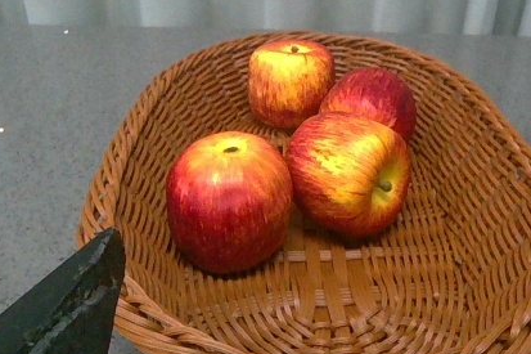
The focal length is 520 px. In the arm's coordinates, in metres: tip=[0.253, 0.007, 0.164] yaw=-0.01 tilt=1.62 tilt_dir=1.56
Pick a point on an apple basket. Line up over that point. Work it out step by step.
Apple basket: pixel (334, 328)
Spot straight below the gripper: below the picture
Gap right in the picture ≈ 0.020 m
Gap up in the picture ≈ 0.095 m
Picture right, in the arm's axes = (cos(yaw), sin(yaw)) = (cos(-0.01), sin(-0.01)) = (1.000, -0.010)
Picture up, in the arm's axes = (-sin(yaw), cos(yaw)) = (0.010, 1.000)
Move = gap right * picture right + gap up * picture up = 0.020 * (1.000, -0.010) + 0.095 * (0.010, 1.000) = (0.021, 0.095) m
New position = tip + move = (0.253, 0.007) + (0.021, 0.095) = (0.274, 0.102) m
Distance to move = sqrt(0.021^2 + 0.095^2) = 0.097 m
Lined up before moving (within 0.02 m)? 0.097 >= 0.02, so no
